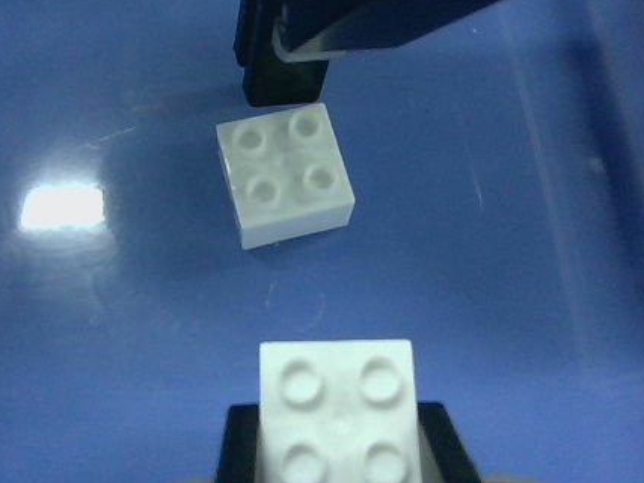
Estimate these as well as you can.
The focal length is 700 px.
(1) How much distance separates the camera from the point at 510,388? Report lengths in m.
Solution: 0.197 metres
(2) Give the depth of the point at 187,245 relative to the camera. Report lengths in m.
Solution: 0.202 metres
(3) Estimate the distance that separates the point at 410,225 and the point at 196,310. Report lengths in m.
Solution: 0.067 metres
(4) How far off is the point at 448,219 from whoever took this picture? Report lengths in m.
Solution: 0.211 metres
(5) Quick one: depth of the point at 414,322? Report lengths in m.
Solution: 0.201 metres
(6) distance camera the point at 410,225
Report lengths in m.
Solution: 0.210 metres
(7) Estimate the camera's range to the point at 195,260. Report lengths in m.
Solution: 0.201 metres
